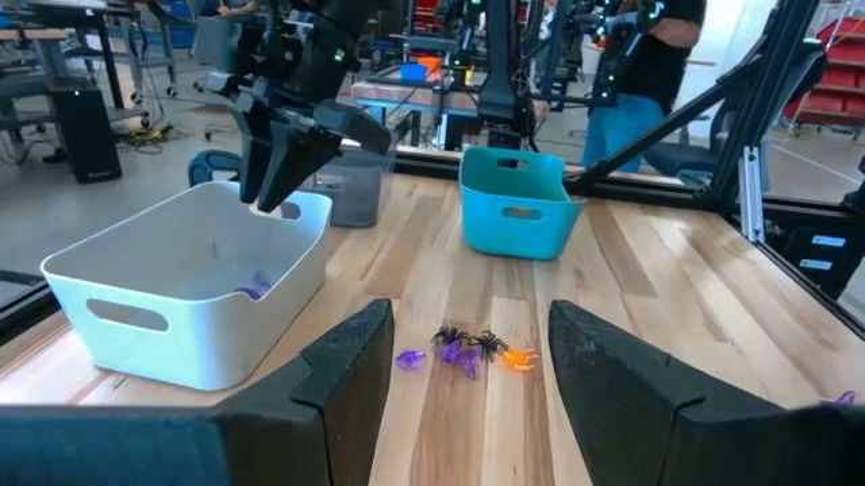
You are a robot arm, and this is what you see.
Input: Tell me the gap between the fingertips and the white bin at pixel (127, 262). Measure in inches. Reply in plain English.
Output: The gap from the gripper tips to the white bin at pixel (127, 262) is around 13.7 inches.
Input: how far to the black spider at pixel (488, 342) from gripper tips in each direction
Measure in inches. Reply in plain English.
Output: The arm brings its fingertips to the black spider at pixel (488, 342) by translating the gripper 1.3 inches right, 5.8 inches down and 8.9 inches forward.
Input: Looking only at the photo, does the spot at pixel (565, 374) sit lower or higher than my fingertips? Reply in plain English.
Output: In the photo, the spot at pixel (565, 374) appears lower than the fingertips.
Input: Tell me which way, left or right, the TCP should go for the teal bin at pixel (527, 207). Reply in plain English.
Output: Compared with the jaws, the teal bin at pixel (527, 207) is off to the right.
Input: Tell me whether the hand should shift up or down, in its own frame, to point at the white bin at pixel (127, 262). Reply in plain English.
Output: In the gripper frame, pointing straight at the white bin at pixel (127, 262) requires the gripper to move down.
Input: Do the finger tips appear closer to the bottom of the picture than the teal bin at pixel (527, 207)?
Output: Yes.
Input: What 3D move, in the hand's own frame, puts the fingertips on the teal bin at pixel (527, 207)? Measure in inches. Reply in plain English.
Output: The fingertips will meet the teal bin at pixel (527, 207) after a gripper-frame move of 3.4 inches right, 2.5 inches down and 14.1 inches forward.
